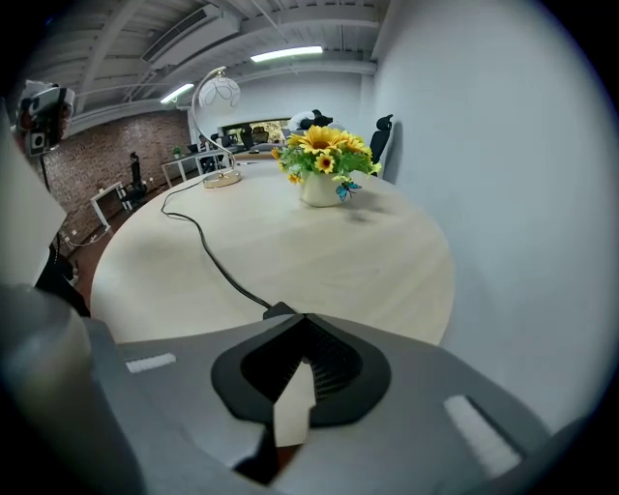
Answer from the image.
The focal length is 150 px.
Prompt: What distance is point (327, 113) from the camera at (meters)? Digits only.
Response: 2.734

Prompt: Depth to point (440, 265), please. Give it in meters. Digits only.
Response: 0.180

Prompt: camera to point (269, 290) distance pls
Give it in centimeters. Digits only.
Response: 15.1

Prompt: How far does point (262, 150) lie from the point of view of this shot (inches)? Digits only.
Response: 46.3

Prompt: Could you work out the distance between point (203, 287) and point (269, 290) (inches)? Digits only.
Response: 3.2

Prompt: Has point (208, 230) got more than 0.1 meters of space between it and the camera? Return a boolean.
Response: True

